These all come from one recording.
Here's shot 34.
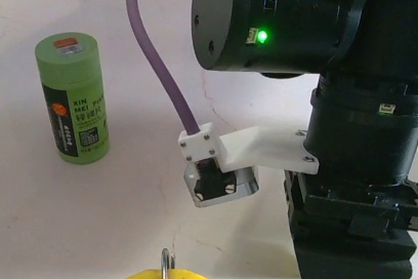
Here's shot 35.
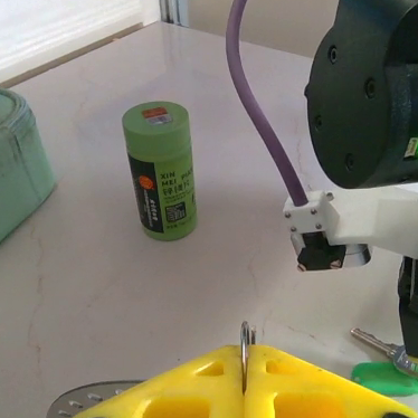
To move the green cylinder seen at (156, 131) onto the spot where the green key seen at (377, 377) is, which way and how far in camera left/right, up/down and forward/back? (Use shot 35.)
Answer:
right: 147 millimeters, down: 163 millimeters and back: 33 millimeters
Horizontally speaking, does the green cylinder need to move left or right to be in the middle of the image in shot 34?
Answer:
right
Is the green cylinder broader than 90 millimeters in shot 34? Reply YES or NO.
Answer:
NO
